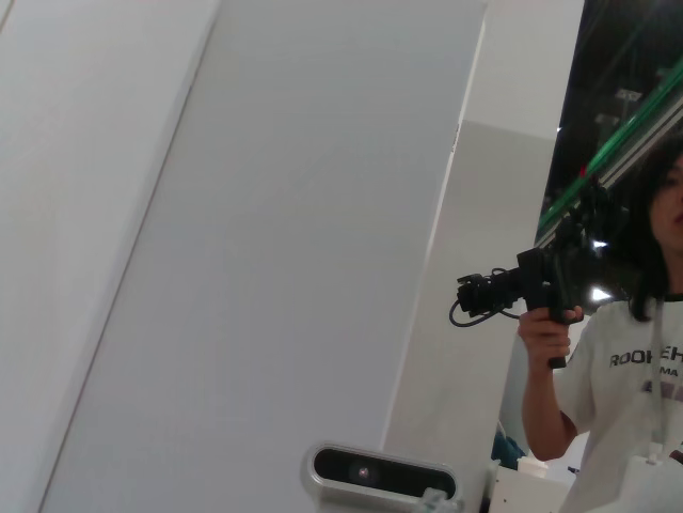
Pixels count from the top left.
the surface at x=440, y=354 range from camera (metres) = 1.786
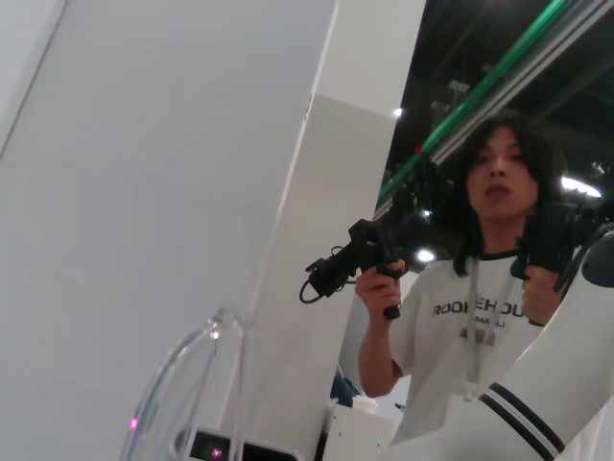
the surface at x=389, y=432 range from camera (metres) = 1.708
